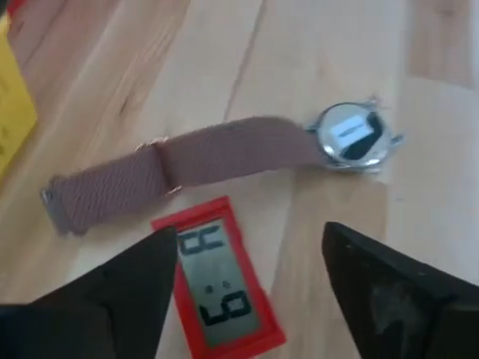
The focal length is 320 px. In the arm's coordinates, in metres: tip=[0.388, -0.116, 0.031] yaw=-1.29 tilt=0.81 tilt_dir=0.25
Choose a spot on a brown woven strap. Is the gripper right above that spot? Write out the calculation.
Brown woven strap: pixel (183, 171)
Spot straight below the gripper: (247, 260)
Error right in the image ~ -0.028 m
Error up in the image ~ 0.036 m
Image right, in the arm's axes = (cos(yaw), sin(yaw)) = (cos(-1.29), sin(-1.29)) = (0.277, -0.961)
Image up, in the arm's axes = (-sin(yaw), cos(yaw)) = (0.961, 0.277)
Move = error right * image right + error up * image up = -0.028 * (0.277, -0.961) + 0.036 * (0.961, 0.277) = (0.027, 0.037) m
New position = tip + move = (0.388, -0.116) + (0.027, 0.037) = (0.415, -0.079) m
Length of the move = sqrt(0.027**2 + 0.037**2) = 0.046 m
Lined up (within 0.02 m)? 0.046 >= 0.02, so no
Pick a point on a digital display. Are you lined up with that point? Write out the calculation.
Digital display: pixel (220, 279)
Spot straight below the gripper: (247, 260)
Error right in the image ~ -0.012 m
Error up in the image ~ -0.008 m
Image right, in the arm's axes = (cos(yaw), sin(yaw)) = (cos(-1.29), sin(-1.29)) = (0.277, -0.961)
Image up, in the arm's axes = (-sin(yaw), cos(yaw)) = (0.961, 0.277)
Move = error right * image right + error up * image up = -0.012 * (0.277, -0.961) + (-0.008) * (0.961, 0.277) = (-0.011, 0.009) m
New position = tip + move = (0.388, -0.116) + (-0.011, 0.009) = (0.377, -0.107) m
Length of the move = sqrt((-0.011)**2 + 0.009**2) = 0.014 m
Lined up (within 0.02 m)? 0.014 < 0.02, so yes
